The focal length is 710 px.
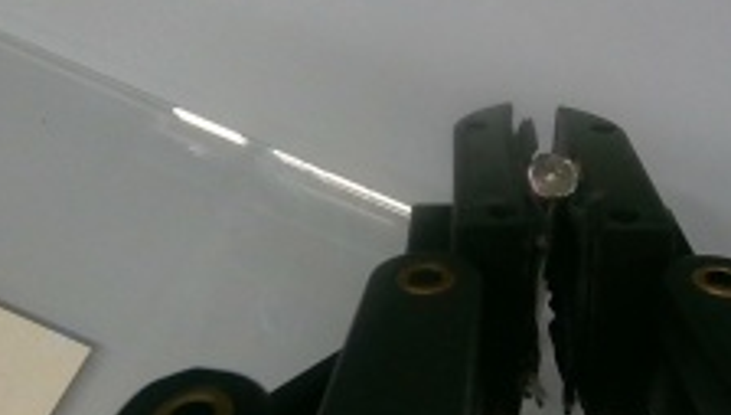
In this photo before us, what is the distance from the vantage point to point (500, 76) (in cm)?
16.5

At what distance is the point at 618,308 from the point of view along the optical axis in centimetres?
7.6

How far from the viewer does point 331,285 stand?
15.0cm

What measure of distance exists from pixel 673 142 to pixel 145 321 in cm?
11.8

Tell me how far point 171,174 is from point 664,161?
110 mm

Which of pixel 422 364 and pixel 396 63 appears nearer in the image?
pixel 422 364

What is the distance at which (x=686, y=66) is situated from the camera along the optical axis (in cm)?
15.8

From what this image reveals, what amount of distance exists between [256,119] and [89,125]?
4.0cm

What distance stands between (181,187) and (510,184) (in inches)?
3.88

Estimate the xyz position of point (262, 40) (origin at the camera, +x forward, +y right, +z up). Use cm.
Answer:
(18.1, -2.6, 4.2)

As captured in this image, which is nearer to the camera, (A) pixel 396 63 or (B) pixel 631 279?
(B) pixel 631 279

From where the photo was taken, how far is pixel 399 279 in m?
0.076

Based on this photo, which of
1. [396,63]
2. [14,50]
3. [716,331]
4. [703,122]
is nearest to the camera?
[716,331]

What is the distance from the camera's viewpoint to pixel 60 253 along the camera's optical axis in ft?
0.536

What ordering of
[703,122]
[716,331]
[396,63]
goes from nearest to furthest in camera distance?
[716,331] → [703,122] → [396,63]

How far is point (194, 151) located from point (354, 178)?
1.51 inches

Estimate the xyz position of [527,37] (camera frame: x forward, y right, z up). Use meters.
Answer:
(0.169, 0.040, 0.042)

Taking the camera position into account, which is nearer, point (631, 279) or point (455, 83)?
point (631, 279)

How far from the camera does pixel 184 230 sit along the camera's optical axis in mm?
161

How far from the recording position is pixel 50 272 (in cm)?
16.2

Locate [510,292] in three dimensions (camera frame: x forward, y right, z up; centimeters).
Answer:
(7.9, 1.6, -0.9)

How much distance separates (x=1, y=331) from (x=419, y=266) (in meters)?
0.113

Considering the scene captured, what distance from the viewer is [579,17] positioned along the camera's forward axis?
16.9 centimetres
